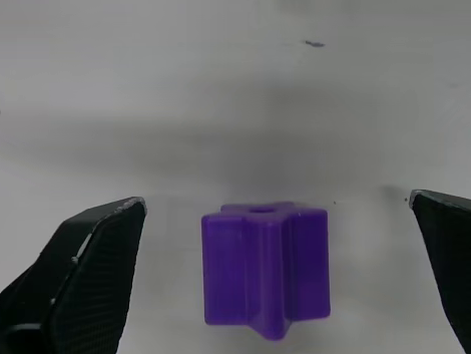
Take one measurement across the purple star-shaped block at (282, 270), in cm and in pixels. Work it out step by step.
Physical span: about 3.1 cm
Edge pixels: (202, 273), (328, 269)
Span in the image = sqrt((328 - 202)^2 + (273 - 269)^2) = 126 px
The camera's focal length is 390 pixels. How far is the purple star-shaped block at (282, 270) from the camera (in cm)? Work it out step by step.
Depth = focal length * physical span / span in the image = 390 * 3.1 / 126 = 9.6 cm
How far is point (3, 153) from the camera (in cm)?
11.1
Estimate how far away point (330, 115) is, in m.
0.116
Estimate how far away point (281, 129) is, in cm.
11.5
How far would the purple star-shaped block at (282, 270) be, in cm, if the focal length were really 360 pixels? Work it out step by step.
Depth = focal length * physical span / span in the image = 360 * 3.1 / 126 = 8.9 cm
